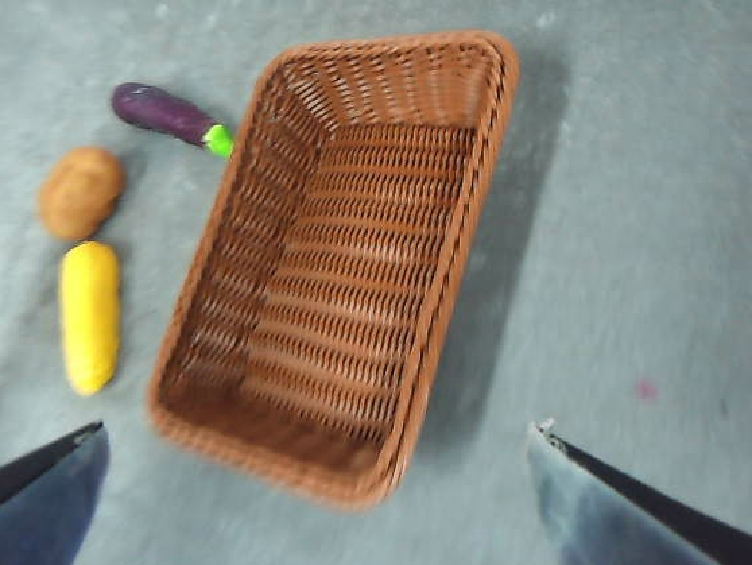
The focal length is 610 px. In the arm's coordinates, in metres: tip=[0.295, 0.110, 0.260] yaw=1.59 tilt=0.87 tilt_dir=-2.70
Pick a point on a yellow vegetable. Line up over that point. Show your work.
Yellow vegetable: pixel (88, 270)
Going straight down, the gripper lands at: (521, 526)
Gap right in the image ~ -0.319 m
Gap up in the image ~ 0.206 m
Image right, in the arm's axes = (cos(yaw), sin(yaw)) = (cos(1.59), sin(1.59)) = (-0.019, 1.000)
Image up, in the arm's axes = (-sin(yaw), cos(yaw)) = (-1.000, -0.019)
Move = gap right * image right + gap up * image up = -0.319 * (-0.019, 1.000) + 0.206 * (-1.000, -0.019) = (-0.200, -0.323) m
New position = tip + move = (0.295, 0.110) + (-0.200, -0.323) = (0.095, -0.213) m
Distance to move = sqrt((-0.200)**2 + (-0.323)**2) = 0.380 m
Lined up before moving (within 0.02 m)? 0.380 >= 0.02, so no
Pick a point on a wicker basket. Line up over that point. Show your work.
Wicker basket: pixel (298, 363)
Going straight down, the gripper lands at: (521, 526)
Gap right in the image ~ -0.136 m
Gap up in the image ~ 0.109 m
Image right, in the arm's axes = (cos(yaw), sin(yaw)) = (cos(1.59), sin(1.59)) = (-0.019, 1.000)
Image up, in the arm's axes = (-sin(yaw), cos(yaw)) = (-1.000, -0.019)
Move = gap right * image right + gap up * image up = -0.136 * (-0.019, 1.000) + 0.109 * (-1.000, -0.019) = (-0.106, -0.138) m
New position = tip + move = (0.295, 0.110) + (-0.106, -0.138) = (0.189, -0.028) m
Distance to move = sqrt((-0.106)**2 + (-0.138)**2) = 0.174 m
Lined up before moving (within 0.02 m)? 0.174 >= 0.02, so no
